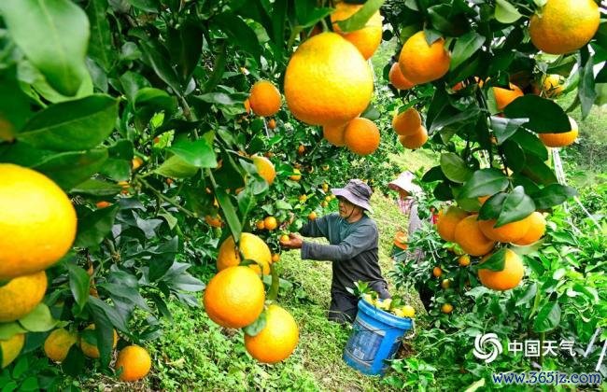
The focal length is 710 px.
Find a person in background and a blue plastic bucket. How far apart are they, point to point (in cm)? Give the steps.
Person in background: pixel (345, 248), depth ≈ 422.3 cm
Blue plastic bucket: pixel (374, 339), depth ≈ 372.3 cm
Difference in the image plane ≈ 45.3 cm
Depth difference = 422.3 − 372.3 = 50.0 cm
Total distance = √(difference in the image plane² + depth difference²) = √(45.3² + 50.0²) = 67.5 cm
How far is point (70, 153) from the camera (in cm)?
162.3
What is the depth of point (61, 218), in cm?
160.0
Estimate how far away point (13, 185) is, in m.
1.581
